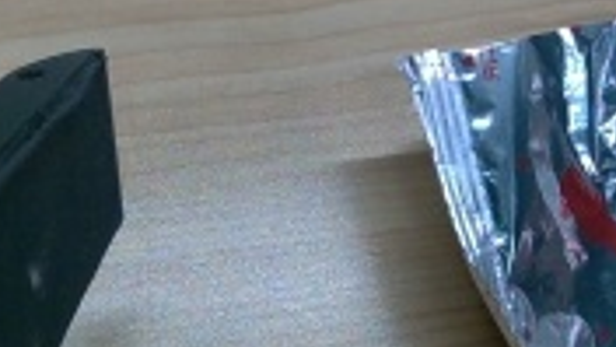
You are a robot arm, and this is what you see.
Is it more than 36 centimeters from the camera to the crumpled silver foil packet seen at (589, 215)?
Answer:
nope
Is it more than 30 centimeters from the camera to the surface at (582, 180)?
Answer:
nope
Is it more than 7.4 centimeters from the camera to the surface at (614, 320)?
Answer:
yep
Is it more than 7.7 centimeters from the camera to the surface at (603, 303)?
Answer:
yep
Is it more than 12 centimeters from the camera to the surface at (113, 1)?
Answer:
yep
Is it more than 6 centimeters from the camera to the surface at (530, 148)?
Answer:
yep
